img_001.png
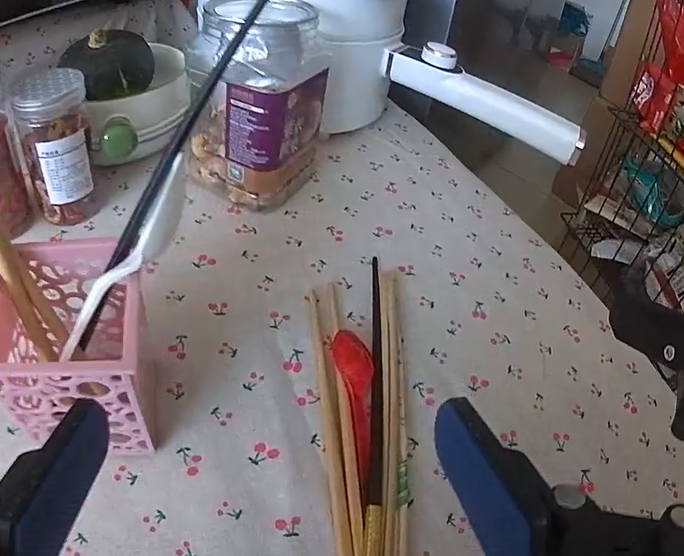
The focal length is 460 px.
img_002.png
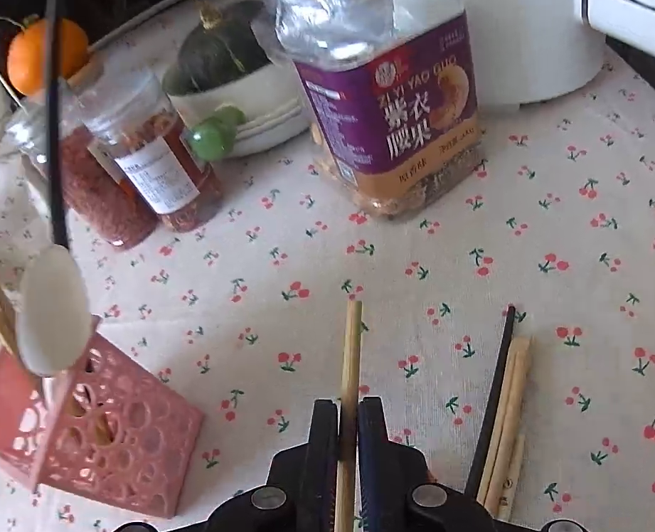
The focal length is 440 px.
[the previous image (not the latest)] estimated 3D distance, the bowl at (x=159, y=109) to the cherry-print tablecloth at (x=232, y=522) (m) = 0.332
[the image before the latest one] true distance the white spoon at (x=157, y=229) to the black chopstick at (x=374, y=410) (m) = 0.164
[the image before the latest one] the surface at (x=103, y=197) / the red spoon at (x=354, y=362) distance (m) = 0.256
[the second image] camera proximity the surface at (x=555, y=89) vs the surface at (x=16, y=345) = surface at (x=16, y=345)
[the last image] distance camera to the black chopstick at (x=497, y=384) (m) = 0.191
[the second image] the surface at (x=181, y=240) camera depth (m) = 0.327
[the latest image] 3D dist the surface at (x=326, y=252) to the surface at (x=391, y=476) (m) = 0.198
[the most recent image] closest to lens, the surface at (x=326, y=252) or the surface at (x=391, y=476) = surface at (x=391, y=476)
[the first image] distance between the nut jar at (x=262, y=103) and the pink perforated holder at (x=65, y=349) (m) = 0.209
